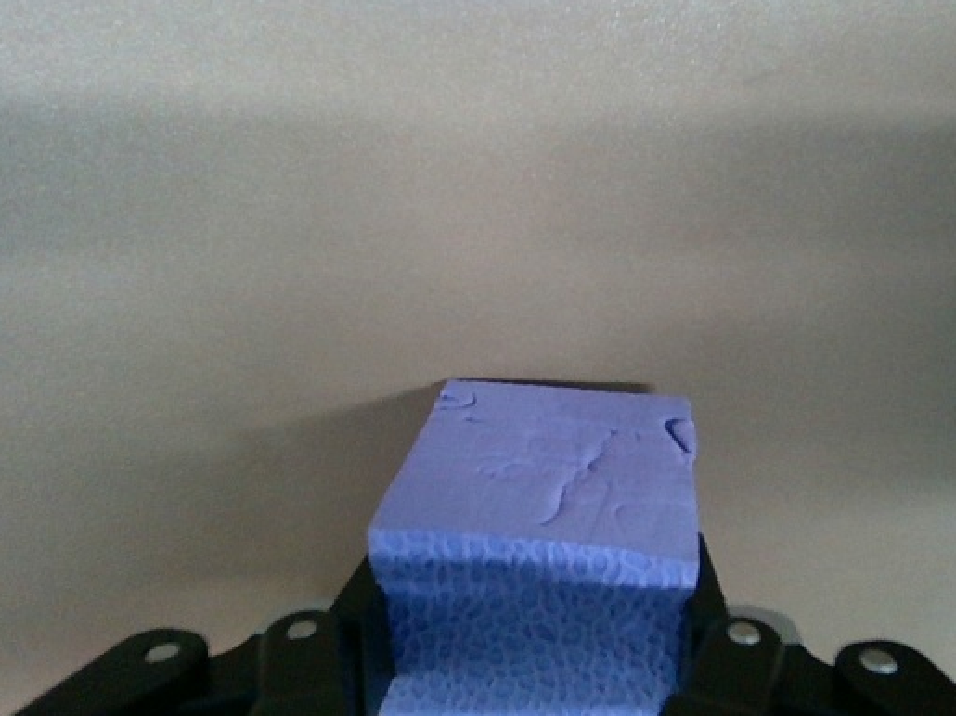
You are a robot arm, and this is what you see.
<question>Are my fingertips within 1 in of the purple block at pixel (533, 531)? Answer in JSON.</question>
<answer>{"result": false}</answer>
